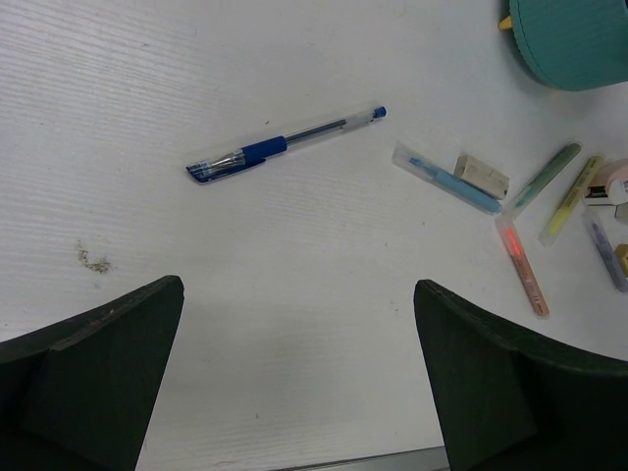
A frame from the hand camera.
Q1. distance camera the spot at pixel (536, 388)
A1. Approximately 69 mm.

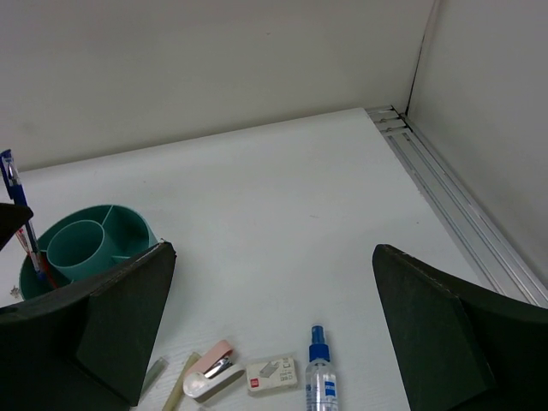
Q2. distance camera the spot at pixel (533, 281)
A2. Approximately 453 mm.

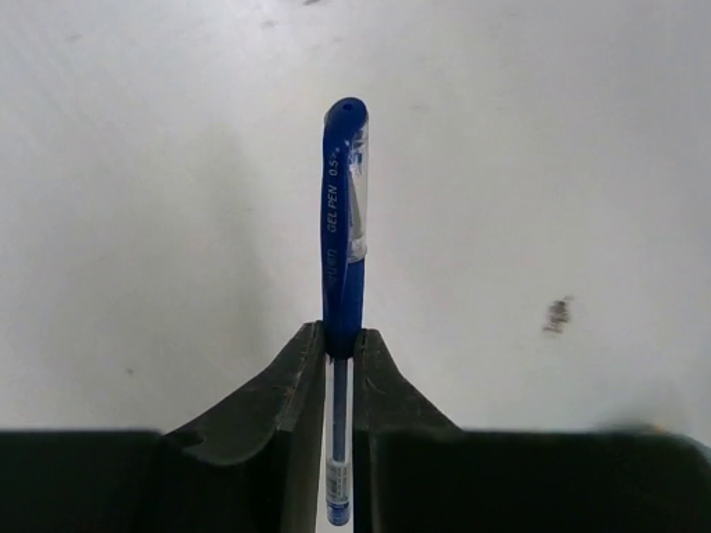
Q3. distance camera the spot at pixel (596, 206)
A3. Approximately 264 mm.

